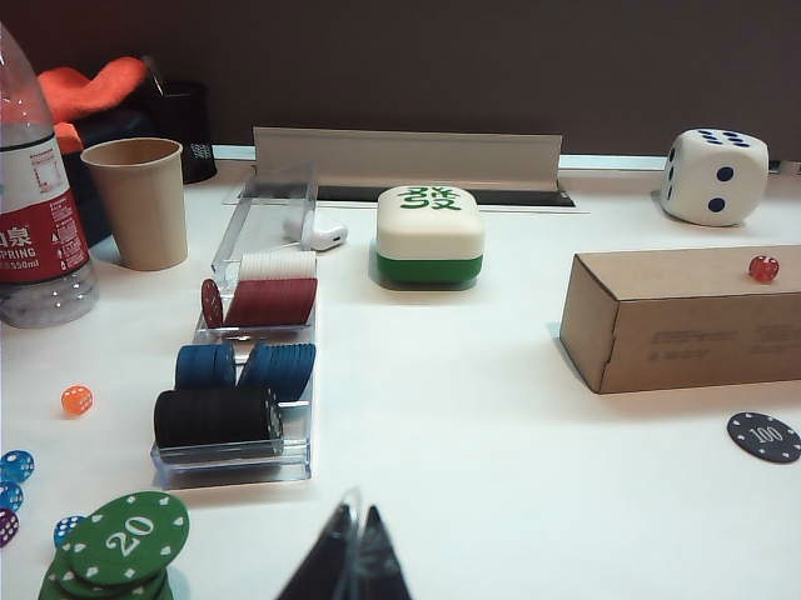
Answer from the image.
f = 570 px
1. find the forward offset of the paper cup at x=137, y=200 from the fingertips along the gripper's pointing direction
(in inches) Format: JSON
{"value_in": 14.0}
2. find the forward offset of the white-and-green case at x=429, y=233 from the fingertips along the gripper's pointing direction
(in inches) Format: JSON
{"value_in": 13.5}
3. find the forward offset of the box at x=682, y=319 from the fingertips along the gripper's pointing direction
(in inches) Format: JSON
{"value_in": 8.9}
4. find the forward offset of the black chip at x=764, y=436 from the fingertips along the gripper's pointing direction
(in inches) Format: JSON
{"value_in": 7.2}
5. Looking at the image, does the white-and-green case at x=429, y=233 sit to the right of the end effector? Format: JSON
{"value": true}
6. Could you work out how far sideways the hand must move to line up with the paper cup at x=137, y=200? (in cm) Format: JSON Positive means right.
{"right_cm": -20.5}
